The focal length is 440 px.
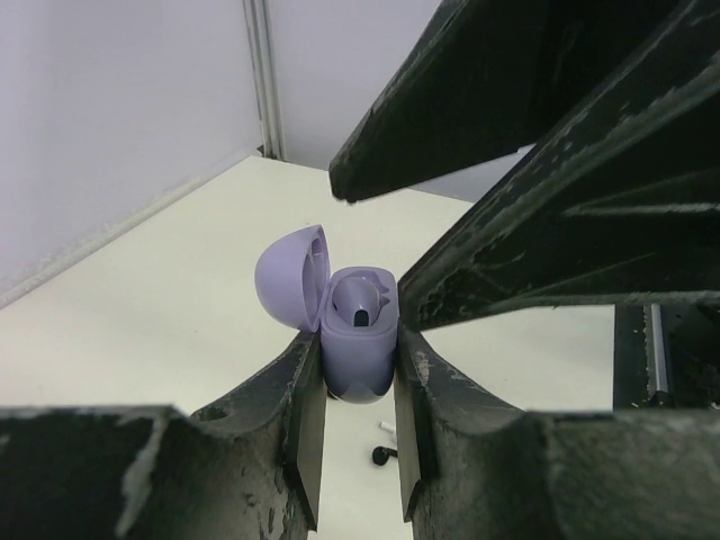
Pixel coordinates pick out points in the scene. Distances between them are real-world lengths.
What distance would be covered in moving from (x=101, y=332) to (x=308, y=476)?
0.52 m

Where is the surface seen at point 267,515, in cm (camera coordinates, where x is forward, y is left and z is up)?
(6.4, 1.5, -3.6)

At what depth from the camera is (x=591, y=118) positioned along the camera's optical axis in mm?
72

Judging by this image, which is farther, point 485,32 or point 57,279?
point 57,279

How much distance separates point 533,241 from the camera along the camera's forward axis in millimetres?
82

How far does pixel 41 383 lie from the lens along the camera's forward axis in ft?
1.48

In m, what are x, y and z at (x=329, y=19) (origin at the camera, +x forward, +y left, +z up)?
(0.761, 0.066, 0.435)

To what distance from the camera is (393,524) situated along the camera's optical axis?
34.9 centimetres

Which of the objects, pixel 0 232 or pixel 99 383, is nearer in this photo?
pixel 99 383

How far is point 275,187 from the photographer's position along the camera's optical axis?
80.1 centimetres

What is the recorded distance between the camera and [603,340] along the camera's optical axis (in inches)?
20.10

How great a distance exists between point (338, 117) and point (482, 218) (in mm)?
838

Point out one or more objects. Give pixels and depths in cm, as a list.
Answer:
- black stemmed earbud (383,456): 39.0 cm
- white tabletop (169,293): 56.7 cm
- open lavender plastic charging case (359,342): 10.7 cm

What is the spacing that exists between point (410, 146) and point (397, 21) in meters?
0.70

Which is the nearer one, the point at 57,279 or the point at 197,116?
the point at 57,279

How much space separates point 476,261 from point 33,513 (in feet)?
0.23

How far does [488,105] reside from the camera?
124 mm

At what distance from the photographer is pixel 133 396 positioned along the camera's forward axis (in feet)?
1.45
